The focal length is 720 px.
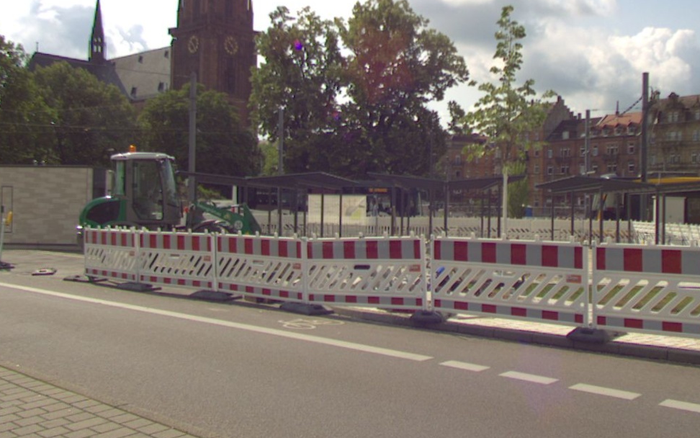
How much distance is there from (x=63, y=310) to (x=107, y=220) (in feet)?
20.9

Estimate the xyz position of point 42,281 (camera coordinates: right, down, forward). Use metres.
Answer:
(-6.55, 1.28, 15.58)

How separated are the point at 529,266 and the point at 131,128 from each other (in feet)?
251

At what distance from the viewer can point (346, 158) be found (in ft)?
205

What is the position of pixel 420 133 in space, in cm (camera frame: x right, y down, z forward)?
(649, -754, 6493)

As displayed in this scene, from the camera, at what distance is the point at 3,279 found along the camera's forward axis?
623 inches

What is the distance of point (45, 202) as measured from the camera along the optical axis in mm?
26647

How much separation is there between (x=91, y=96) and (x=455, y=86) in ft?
127

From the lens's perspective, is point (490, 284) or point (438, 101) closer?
point (490, 284)

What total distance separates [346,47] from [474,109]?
163 feet

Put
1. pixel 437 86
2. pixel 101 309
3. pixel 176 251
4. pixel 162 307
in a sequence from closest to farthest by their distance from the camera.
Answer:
pixel 101 309 < pixel 162 307 < pixel 176 251 < pixel 437 86

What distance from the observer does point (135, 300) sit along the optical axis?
486 inches

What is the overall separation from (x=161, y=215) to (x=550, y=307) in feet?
30.6

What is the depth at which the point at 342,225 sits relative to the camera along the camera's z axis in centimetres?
3032

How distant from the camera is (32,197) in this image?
26707 mm

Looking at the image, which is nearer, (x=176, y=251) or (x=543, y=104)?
(x=176, y=251)

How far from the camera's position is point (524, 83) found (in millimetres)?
15509

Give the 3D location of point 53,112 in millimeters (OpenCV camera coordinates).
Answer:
(-32750, -11450, 80099)

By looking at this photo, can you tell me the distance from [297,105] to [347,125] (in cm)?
684

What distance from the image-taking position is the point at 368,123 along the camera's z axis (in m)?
65.8

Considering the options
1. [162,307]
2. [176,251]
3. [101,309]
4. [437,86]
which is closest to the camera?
[101,309]

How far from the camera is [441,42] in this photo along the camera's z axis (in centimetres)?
6215

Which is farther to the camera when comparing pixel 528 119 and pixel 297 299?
pixel 528 119
